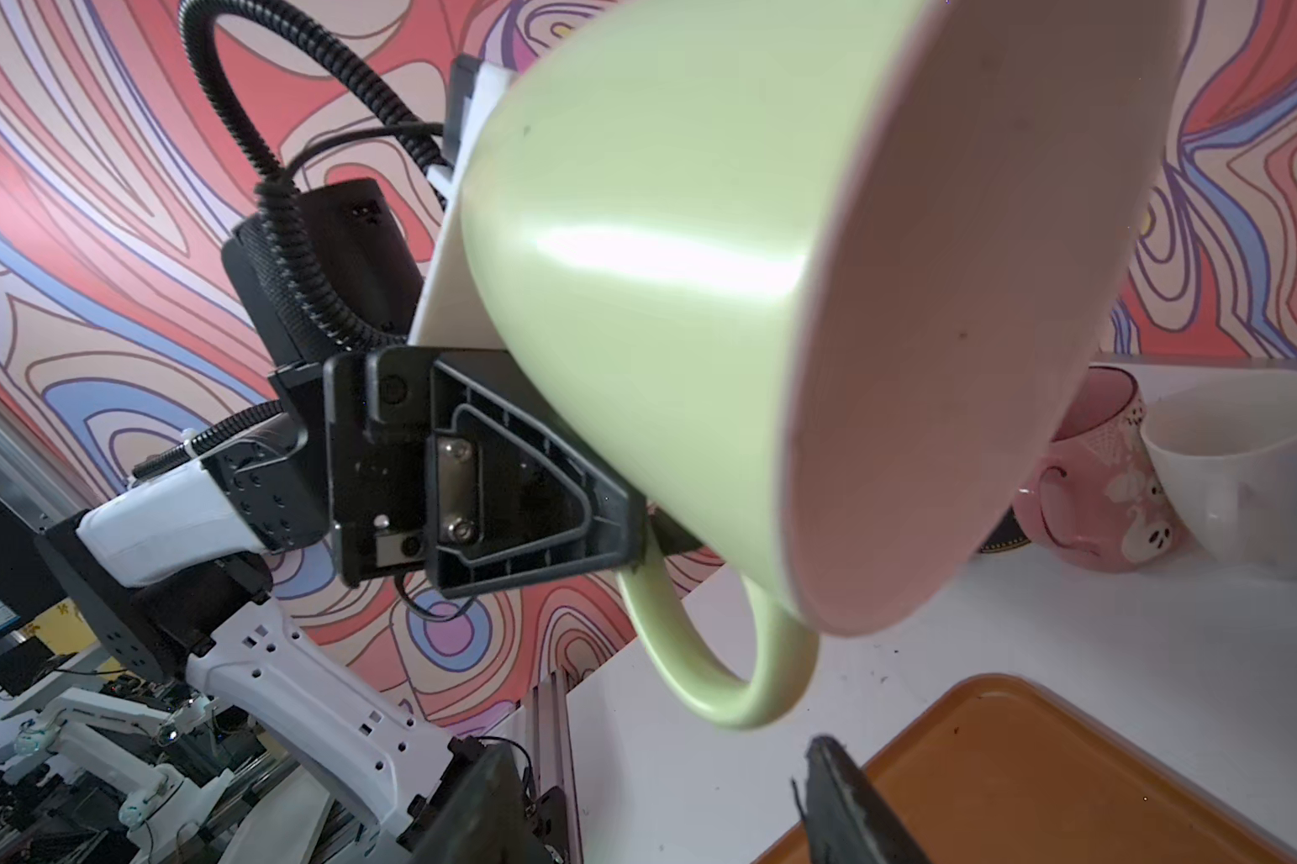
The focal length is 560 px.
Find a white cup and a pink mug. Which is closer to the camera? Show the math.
White cup: at (1241, 467), depth ≈ 31.0 cm
Pink mug: at (1102, 484), depth ≈ 38.1 cm
Comparison: 31.0 < 38.1
Closer: white cup
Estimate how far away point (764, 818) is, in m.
0.428
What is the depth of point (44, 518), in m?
0.626
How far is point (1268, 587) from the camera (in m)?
0.350
